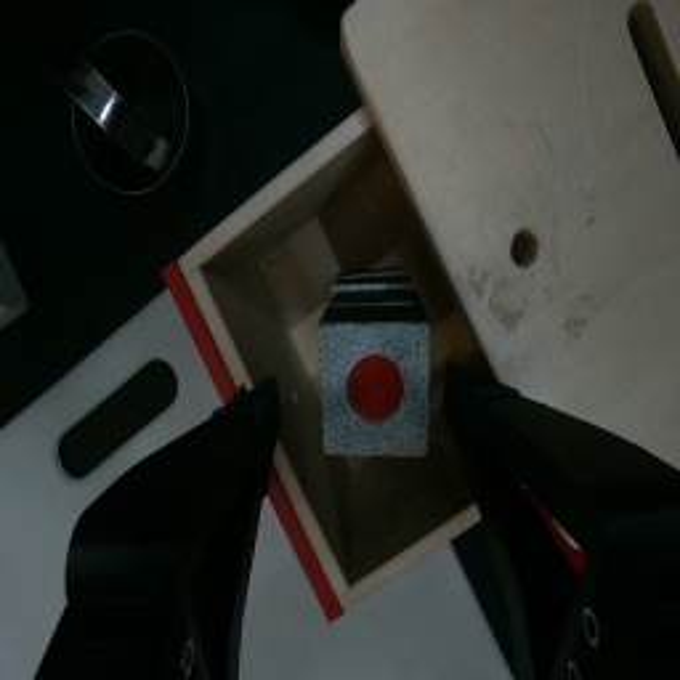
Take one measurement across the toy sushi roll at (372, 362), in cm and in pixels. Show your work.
Actual size: about 3.4 cm
Endpoints: (322, 362), (428, 362)
Size in the image = 428 - 322 = 106 px
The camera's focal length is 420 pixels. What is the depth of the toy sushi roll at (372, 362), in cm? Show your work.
Distance from the camera = focal length * actual size / size in the image = 420 * 3.4 / 106 = 13.5 cm
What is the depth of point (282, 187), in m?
0.146
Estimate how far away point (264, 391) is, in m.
0.128
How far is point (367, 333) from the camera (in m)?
0.132
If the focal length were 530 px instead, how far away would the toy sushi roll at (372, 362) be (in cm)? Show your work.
Distance from the camera = focal length * actual size / size in the image = 530 * 3.4 / 106 = 17.0 cm
